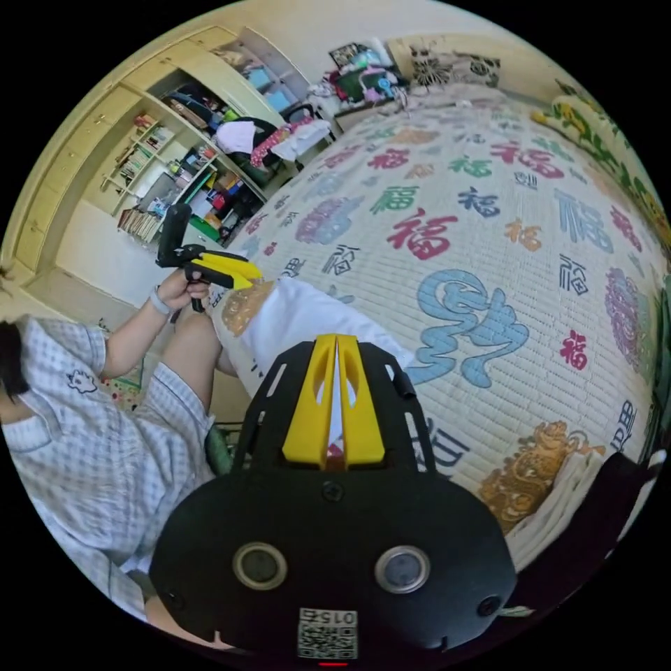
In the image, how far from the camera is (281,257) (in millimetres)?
366

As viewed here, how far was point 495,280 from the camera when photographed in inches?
6.27

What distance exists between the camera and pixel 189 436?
27.1 cm

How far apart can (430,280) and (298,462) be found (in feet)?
0.697

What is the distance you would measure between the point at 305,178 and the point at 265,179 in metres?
1.417

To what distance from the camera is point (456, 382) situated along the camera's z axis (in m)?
0.156

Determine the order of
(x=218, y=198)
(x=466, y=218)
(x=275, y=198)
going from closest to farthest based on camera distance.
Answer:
(x=466, y=218) → (x=275, y=198) → (x=218, y=198)

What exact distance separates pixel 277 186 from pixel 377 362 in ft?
6.784

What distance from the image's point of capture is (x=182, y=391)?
0.306 m

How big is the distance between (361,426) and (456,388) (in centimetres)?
13.3

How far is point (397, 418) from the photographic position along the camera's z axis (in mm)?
69

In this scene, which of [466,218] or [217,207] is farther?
[217,207]

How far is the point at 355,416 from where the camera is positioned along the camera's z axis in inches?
2.78

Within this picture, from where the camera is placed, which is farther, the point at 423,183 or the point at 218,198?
the point at 218,198

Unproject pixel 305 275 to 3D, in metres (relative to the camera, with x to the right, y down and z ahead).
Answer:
(-0.048, -0.105, 0.306)

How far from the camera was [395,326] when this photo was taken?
0.202 metres

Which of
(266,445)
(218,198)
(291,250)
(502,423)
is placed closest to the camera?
(266,445)

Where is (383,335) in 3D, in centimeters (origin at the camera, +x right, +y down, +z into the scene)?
(5.1, -0.5, 20.2)

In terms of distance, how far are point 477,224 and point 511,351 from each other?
0.538 feet

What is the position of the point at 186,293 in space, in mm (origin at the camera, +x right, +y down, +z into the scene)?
(-254, -80, 273)

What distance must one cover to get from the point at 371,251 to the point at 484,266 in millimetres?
147

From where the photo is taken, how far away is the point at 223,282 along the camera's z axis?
0.793 ft

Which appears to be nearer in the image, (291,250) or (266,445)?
(266,445)
